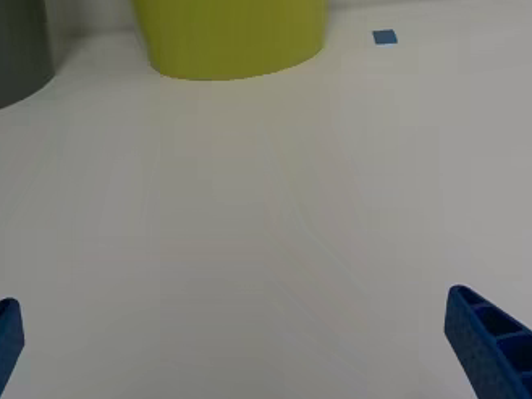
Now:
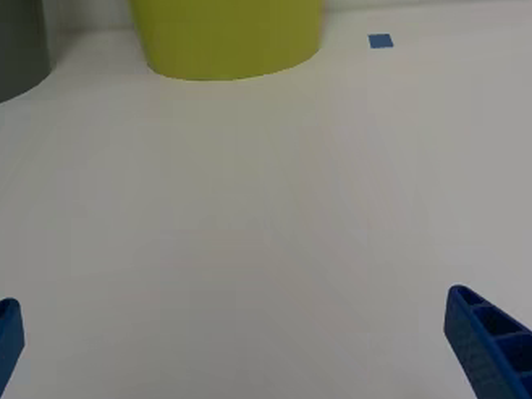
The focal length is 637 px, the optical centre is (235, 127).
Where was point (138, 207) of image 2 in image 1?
[144, 208]
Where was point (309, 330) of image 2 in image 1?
[320, 328]
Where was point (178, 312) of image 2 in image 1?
[187, 312]
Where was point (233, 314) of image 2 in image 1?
[243, 313]
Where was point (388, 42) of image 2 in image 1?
[393, 38]
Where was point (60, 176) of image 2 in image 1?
[66, 179]
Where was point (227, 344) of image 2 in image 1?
[237, 344]
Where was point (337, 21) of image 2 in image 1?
[340, 19]
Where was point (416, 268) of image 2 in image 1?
[426, 264]
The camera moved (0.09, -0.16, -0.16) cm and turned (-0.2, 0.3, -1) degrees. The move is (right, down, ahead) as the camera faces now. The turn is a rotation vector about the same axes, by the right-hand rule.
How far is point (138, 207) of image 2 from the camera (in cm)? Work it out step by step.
Same point in image 1: (144, 208)
Lens distortion: small
Corrected for the turn = (144, 208) rotated by (0.2, -0.3, 1) degrees = (139, 204)
Disparity in y = 204 − 207 = -3 px, too small to triangulate
Depth ≈ 34.2 cm
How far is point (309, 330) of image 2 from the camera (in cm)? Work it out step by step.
Same point in image 1: (320, 328)
Lens distortion: small
Corrected for the turn = (320, 328) rotated by (0.2, -0.3, 1) degrees = (313, 327)
Disparity in x = 313 − 309 = 4 px, too small to triangulate
Depth ≈ 24.6 cm
